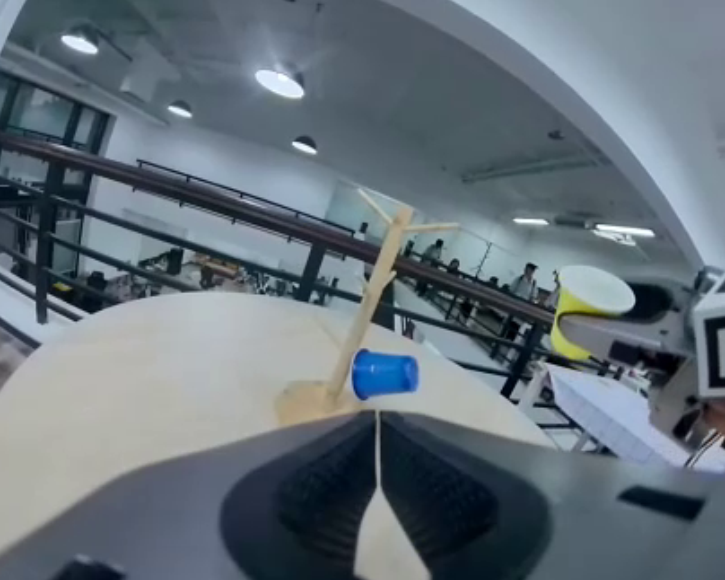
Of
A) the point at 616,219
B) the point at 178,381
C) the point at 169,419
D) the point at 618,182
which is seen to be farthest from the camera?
the point at 616,219

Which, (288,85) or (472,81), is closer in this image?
(288,85)

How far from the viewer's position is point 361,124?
5144mm

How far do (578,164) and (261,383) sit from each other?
207.19 inches

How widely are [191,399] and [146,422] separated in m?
0.074

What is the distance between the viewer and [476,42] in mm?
967

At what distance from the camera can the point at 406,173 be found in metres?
5.815

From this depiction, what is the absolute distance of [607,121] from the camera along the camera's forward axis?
40.28 inches

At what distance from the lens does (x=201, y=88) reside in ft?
14.639

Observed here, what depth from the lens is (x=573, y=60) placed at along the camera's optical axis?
2.998 ft

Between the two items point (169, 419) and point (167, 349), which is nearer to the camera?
point (169, 419)

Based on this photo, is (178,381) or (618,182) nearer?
(178,381)

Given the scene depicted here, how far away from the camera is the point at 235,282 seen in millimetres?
7002

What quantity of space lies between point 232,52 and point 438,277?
5.280 meters

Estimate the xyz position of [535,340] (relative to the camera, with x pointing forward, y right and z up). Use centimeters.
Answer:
(133.4, 96.3, -29.0)

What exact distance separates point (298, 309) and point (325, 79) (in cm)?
483.0

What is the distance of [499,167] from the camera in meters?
5.010

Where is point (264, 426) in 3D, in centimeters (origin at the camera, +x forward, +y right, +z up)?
(34.3, -13.5, -18.8)

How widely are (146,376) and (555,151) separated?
5318mm

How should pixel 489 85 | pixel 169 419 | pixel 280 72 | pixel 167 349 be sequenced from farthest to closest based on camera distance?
pixel 489 85, pixel 280 72, pixel 167 349, pixel 169 419

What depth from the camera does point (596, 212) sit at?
4.598 m

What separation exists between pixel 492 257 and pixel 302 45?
18.200 ft

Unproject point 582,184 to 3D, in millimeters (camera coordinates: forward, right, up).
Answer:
(3924, 4080, 1962)
